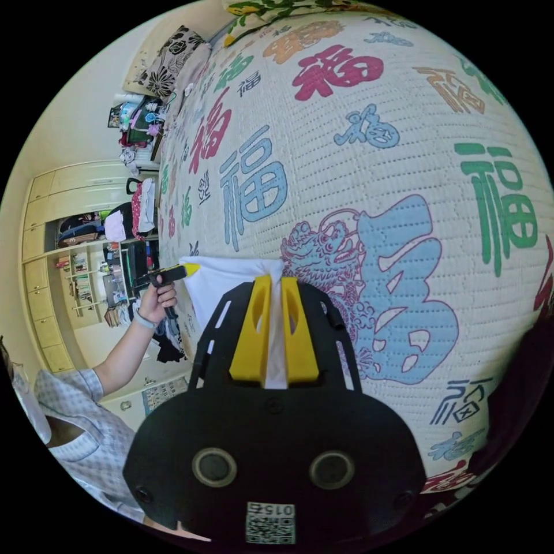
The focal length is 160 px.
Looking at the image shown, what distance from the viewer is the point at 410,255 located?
9.6 centimetres

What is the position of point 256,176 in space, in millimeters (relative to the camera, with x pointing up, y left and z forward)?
(137, 24, 185)

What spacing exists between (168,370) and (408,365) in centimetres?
334.3

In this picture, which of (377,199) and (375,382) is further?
(375,382)

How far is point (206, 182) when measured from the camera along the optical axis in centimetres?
27.8

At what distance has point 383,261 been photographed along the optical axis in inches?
4.34

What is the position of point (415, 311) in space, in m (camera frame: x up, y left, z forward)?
(-0.022, -0.109, 0.098)

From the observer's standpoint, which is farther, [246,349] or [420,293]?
[420,293]

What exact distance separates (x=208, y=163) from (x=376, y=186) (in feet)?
1.050

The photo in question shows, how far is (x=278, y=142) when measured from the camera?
0.152 m

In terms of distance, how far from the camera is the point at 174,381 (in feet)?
7.053

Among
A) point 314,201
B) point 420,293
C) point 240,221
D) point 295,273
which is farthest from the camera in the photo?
point 240,221

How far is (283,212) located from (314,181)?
4.8 centimetres

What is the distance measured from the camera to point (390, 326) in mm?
113

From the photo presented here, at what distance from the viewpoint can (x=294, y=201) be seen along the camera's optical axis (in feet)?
0.510

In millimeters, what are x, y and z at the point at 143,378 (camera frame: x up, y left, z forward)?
(-1624, 2217, 1926)

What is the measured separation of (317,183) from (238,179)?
13.5cm

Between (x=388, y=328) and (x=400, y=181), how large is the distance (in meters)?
0.118

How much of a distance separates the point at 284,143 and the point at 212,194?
175 millimetres

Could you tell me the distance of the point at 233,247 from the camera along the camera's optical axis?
9.54 inches

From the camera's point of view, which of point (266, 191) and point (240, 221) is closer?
point (266, 191)

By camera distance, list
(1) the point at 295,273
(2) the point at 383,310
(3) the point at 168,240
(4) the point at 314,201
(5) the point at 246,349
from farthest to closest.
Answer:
1. (3) the point at 168,240
2. (1) the point at 295,273
3. (4) the point at 314,201
4. (2) the point at 383,310
5. (5) the point at 246,349

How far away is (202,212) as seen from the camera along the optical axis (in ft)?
1.003
